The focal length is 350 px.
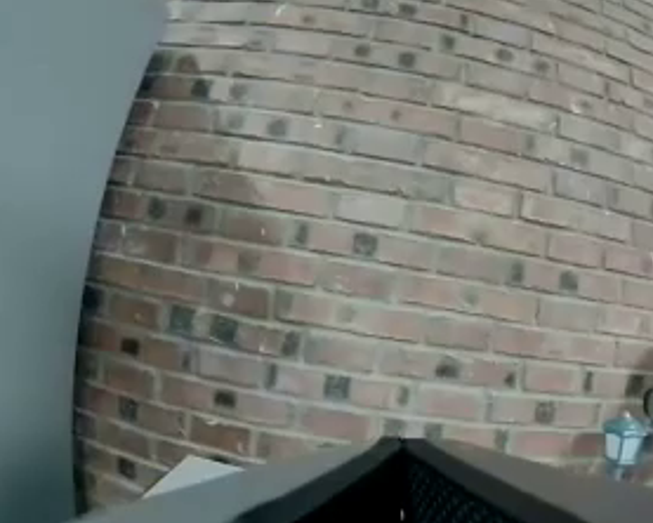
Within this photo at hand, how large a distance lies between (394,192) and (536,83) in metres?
0.363

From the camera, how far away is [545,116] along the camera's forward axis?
0.556 meters

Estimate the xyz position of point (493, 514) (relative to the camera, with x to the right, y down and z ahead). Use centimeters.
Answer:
(3.2, 5.2, 5.8)

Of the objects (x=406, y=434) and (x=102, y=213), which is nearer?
(x=406, y=434)

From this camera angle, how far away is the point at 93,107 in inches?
18.88

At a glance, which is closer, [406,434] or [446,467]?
[446,467]

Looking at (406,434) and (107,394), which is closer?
(406,434)

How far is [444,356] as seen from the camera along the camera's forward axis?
54.3 cm

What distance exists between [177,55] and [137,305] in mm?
478

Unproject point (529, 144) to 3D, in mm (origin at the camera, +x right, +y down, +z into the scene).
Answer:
(359, -215, 555)

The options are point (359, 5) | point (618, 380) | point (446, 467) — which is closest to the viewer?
point (446, 467)

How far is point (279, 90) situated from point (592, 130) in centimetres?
60.1

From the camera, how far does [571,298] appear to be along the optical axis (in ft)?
1.721

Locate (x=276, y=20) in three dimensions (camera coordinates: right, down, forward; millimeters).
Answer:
(-111, -469, 626)

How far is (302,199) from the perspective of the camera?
58.9 cm

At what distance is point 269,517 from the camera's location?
6.1cm

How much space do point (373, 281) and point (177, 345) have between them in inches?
13.67

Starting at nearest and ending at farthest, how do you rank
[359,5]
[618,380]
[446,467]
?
[446,467] → [618,380] → [359,5]

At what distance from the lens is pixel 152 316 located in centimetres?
60.0

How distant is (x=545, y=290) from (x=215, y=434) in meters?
0.618

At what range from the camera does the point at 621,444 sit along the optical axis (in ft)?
1.348

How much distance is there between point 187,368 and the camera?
0.586 metres

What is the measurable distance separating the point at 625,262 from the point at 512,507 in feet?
2.274
